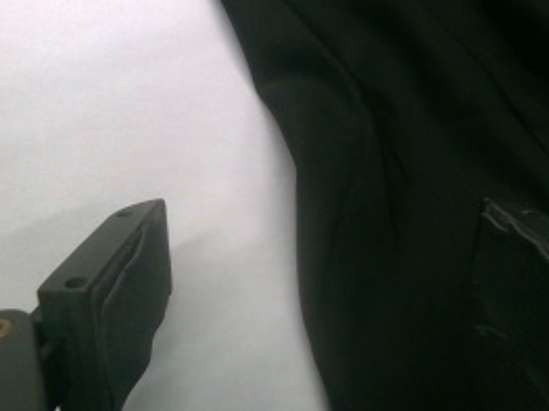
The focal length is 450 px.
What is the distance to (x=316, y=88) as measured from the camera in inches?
5.47

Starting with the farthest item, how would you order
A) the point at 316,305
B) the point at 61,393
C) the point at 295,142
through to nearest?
the point at 295,142 > the point at 316,305 > the point at 61,393

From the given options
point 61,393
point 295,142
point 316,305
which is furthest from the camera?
point 295,142

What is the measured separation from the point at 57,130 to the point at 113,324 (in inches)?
3.04

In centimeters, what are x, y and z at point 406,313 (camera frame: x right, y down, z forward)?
(3.0, 2.5, 10.2)

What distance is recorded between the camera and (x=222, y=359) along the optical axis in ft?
0.356

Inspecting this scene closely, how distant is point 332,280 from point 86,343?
0.187 feet

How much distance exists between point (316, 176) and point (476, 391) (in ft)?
0.204

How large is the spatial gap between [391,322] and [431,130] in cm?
7.3

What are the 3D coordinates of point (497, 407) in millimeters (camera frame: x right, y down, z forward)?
(49, 44, 99)

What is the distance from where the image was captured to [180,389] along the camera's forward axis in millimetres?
104

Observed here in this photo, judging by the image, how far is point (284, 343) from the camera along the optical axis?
0.113 metres

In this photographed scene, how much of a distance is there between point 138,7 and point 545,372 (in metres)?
0.149

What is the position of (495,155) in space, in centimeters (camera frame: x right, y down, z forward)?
(7.4, -1.7, 15.0)

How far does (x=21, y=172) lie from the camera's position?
0.118 m

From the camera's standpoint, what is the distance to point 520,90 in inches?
6.78

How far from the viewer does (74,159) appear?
12.2cm

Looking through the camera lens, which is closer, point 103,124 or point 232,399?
point 232,399

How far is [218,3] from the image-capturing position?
0.156 m

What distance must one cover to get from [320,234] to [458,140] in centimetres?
6.9

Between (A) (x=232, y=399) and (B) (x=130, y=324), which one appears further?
(A) (x=232, y=399)

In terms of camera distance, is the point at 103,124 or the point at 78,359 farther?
the point at 103,124

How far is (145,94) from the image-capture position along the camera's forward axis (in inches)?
5.32
